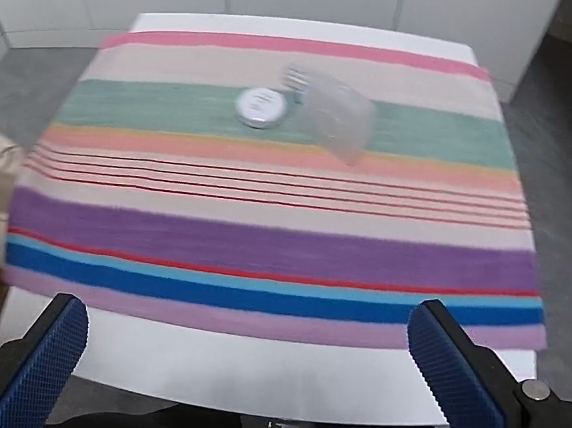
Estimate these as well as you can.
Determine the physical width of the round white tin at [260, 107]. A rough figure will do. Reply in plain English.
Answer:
roughly 6 cm
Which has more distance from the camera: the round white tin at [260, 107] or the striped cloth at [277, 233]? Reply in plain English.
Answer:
The round white tin is farther.
